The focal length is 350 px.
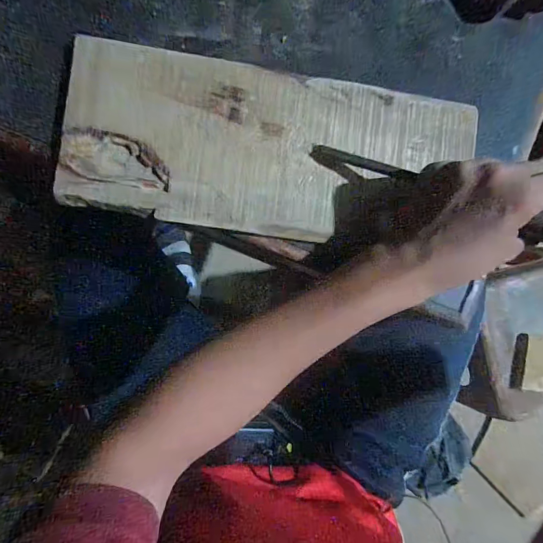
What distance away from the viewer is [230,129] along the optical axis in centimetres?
29.4

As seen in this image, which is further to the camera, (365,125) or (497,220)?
(365,125)

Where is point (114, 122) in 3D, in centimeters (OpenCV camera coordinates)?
(-12.9, -12.1, 28.8)

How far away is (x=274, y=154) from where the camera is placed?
0.977 feet

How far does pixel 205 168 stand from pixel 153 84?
0.082 meters

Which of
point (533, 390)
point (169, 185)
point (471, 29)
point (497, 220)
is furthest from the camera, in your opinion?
point (533, 390)

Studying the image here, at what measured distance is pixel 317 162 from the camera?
30.0 cm

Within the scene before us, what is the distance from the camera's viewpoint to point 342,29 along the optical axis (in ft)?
1.073

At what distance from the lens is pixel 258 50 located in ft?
1.034

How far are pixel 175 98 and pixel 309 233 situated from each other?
15.8 centimetres

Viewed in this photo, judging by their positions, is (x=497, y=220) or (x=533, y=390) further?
(x=533, y=390)

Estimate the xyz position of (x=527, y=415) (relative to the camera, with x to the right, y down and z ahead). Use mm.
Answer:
(430, 242, 592)

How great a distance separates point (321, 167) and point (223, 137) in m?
0.086

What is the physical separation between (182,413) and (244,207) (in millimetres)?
199

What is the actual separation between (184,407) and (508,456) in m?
0.595

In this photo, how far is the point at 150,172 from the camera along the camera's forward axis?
11.52 inches

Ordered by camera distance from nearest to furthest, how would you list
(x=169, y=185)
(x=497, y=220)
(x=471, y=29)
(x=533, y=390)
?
(x=497, y=220)
(x=169, y=185)
(x=471, y=29)
(x=533, y=390)

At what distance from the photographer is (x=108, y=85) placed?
0.944 feet

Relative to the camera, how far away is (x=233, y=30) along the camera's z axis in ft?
1.028

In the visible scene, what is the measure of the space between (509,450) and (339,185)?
60.5cm

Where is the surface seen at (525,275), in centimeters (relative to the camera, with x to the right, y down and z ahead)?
(42.3, 0.6, 58.6)

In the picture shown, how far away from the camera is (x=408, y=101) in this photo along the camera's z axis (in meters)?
0.309
